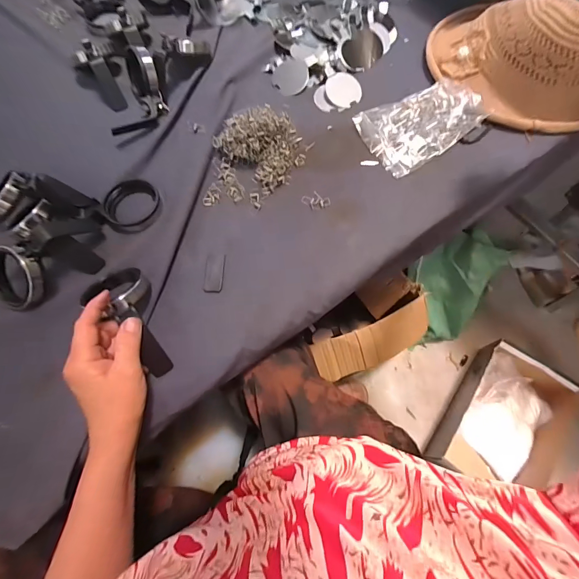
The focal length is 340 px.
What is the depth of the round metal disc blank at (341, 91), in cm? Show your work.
Endpoints: (324, 91), (362, 91)
Real size ~ 5.7 cm
Size in pixels = 362 - 324 = 38 px
Depth = focal length * real size / size in pixels = 340 * 5.7 / 38 = 51.0 cm
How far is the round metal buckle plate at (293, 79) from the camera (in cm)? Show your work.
Endpoints: (290, 57), (290, 96)
Real size ~ 6.1 cm
Size in pixels = 96 - 57 = 39 px
Depth = focal length * real size / size in pixels = 340 * 6.1 / 39 = 53.2 cm
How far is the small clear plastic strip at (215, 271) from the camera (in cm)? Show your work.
Endpoints: (217, 254), (212, 293)
Real size ~ 4.8 cm
Size in pixels = sqrt((217 - 212)**2 + (293 - 254)**2) = 39 px
Depth = focal length * real size / size in pixels = 340 * 4.8 / 39 = 41.8 cm
